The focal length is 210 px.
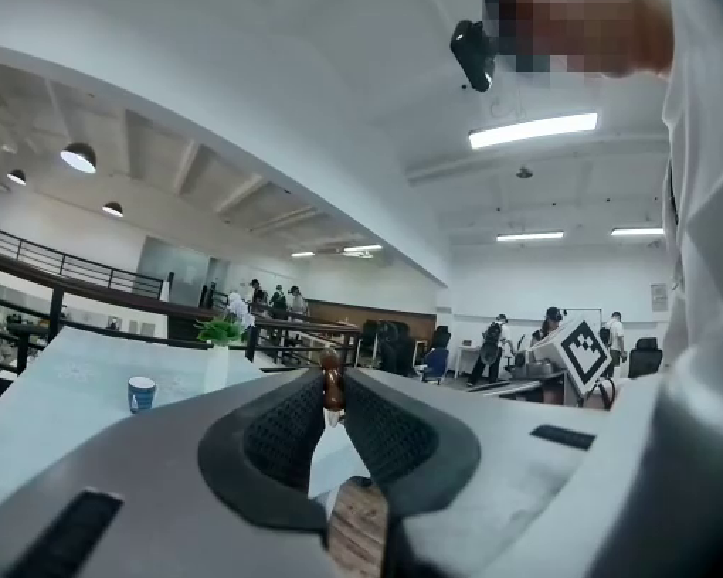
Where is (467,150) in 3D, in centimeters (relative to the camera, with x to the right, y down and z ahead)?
(165.8, -203.3, 274.2)

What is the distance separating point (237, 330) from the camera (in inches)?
25.96

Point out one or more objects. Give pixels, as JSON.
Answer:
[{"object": "spoon", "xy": [332, 386]}]

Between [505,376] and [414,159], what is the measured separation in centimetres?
511.0

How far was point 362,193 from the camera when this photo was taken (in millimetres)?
2459

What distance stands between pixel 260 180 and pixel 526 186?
5.17 meters

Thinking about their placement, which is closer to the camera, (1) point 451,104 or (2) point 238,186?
(1) point 451,104

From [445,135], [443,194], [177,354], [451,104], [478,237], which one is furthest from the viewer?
[478,237]

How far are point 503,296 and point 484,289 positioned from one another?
0.51 metres

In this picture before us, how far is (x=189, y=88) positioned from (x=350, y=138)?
183.9 cm

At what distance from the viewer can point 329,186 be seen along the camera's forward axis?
6.581 feet

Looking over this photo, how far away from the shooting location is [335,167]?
6.751 feet

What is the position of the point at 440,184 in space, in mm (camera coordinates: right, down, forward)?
(1478, -1866, 3589)

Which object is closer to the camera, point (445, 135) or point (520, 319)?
point (445, 135)

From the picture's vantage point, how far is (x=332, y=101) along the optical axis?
1938mm

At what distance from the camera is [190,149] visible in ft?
9.57

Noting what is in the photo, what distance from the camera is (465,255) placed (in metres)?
5.45

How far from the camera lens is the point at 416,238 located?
12.278 ft
